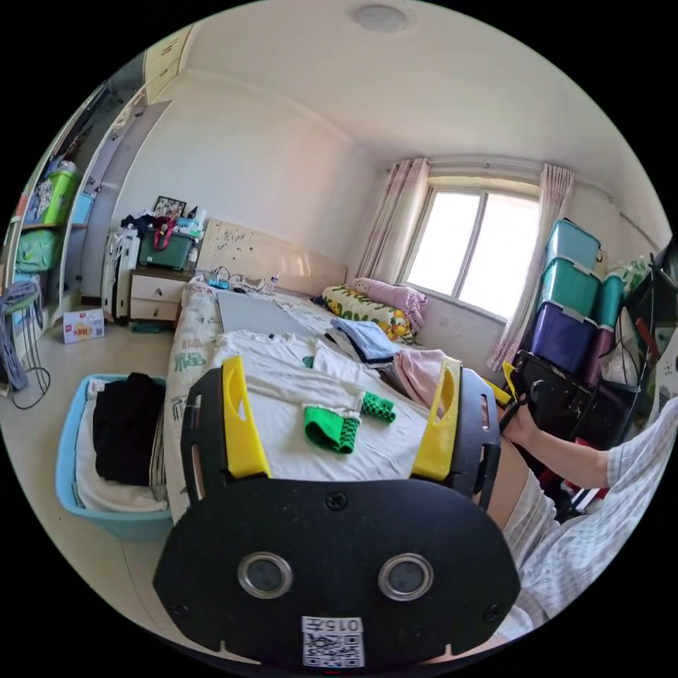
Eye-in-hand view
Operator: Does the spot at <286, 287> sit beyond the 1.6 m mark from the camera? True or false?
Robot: true
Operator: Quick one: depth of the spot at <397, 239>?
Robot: approx. 2.2 m
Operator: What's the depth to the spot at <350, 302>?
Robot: approx. 2.0 m
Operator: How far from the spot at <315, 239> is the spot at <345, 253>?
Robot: approx. 0.6 m
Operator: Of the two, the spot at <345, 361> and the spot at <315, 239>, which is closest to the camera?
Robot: the spot at <345, 361>
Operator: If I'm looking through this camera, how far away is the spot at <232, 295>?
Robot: approx. 1.3 m
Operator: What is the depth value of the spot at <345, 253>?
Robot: approx. 2.9 m
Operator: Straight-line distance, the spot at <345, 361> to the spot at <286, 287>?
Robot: approx. 2.0 m
